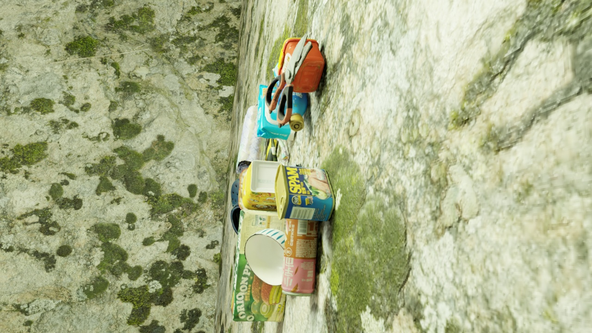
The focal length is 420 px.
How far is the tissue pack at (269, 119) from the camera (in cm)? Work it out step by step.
Edge pixels: (266, 85), (266, 138)
True size ≈ 12.6 cm
Apparent size = 138 - 85 = 53 px
Depth = focal length * true size / apparent size = 420 * 12.6 / 53 = 99.8 cm
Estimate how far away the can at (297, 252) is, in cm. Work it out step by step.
Edge pixels: (302, 219), (297, 295)
True size ≈ 13.3 cm
Apparent size = sqrt((302 - 297)^2 + (295 - 219)^2) = 76 px
Depth = focal length * true size / apparent size = 420 * 13.3 / 76 = 73.5 cm
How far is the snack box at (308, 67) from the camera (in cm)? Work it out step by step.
Edge pixels: (299, 38), (299, 92)
True size ≈ 10.8 cm
Apparent size = 92 - 38 = 54 px
Depth = focal length * true size / apparent size = 420 * 10.8 / 54 = 84.0 cm
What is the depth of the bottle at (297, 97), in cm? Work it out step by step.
Edge pixels: (276, 64), (300, 130)
True size ≈ 15.4 cm
Apparent size = sqrt((300 - 276)^2 + (130 - 64)^2) = 70 px
Depth = focal length * true size / apparent size = 420 * 15.4 / 70 = 92.4 cm
